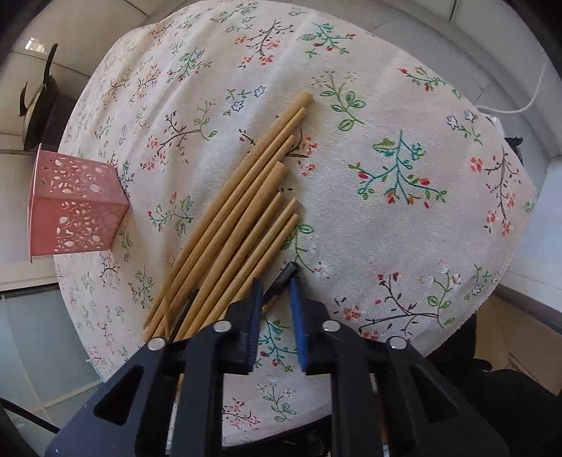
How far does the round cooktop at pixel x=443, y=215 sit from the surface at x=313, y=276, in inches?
No round cooktop visible.
Where in the image do you see any bamboo chopsticks, and how far from the camera (in inches)?
x=232, y=225, 5.3 inches
Point to a floral tablecloth.
x=404, y=141
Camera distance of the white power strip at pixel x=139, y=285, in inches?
No white power strip in view.
Find a dark chopstick. Give the pixel, then the depth in inches.
x=286, y=276, 4.8 inches
